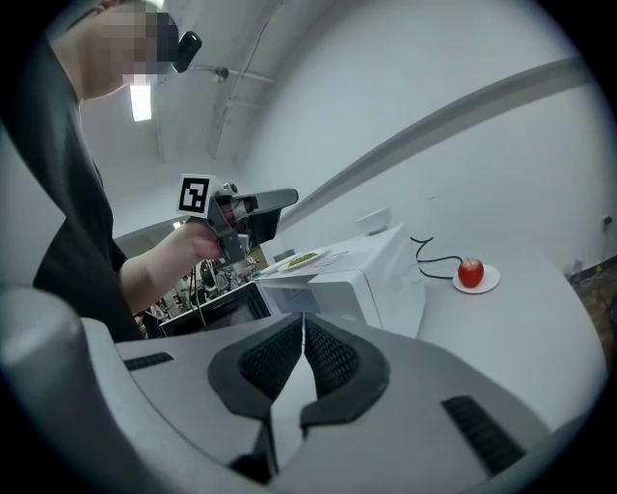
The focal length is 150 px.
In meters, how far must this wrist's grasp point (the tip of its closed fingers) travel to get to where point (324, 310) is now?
0.12

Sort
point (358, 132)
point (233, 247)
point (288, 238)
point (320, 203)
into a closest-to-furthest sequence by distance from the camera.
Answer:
point (233, 247) → point (358, 132) → point (320, 203) → point (288, 238)

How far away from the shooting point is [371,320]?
0.535 feet

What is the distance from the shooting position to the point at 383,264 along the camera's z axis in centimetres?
20.5

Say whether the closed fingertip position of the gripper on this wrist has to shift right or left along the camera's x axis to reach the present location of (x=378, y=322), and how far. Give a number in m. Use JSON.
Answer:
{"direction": "right", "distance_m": 0.102}

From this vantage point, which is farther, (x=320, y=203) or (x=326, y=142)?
(x=320, y=203)

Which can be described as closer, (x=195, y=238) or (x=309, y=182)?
(x=195, y=238)

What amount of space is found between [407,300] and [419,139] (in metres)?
1.24

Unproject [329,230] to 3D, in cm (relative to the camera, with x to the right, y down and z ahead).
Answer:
(26.8, -17.0, 176.6)

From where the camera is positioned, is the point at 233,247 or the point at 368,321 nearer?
the point at 368,321

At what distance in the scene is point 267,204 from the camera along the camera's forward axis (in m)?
0.21

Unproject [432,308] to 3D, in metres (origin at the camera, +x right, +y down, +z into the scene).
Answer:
(0.357, 0.184, 0.321)

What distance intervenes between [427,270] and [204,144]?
345.3 cm

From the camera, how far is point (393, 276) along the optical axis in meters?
0.22

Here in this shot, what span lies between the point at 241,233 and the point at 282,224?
7.259 feet

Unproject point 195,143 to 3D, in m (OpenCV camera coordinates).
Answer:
(-1.998, -1.796, 1.903)

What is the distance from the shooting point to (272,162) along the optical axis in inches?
72.40

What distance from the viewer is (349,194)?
1.41m

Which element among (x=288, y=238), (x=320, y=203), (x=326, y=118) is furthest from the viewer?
(x=288, y=238)

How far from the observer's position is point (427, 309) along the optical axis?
32.9 centimetres

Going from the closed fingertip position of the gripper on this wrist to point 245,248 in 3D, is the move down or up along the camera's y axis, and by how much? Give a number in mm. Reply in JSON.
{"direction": "up", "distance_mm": 46}

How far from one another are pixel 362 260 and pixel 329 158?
1350 mm

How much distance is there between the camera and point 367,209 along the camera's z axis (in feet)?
4.35

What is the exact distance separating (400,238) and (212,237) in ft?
1.19

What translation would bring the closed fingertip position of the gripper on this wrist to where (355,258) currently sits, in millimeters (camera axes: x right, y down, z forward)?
(86, -30, 127)

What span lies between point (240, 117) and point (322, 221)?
2076mm

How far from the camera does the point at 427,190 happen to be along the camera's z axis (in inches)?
35.27
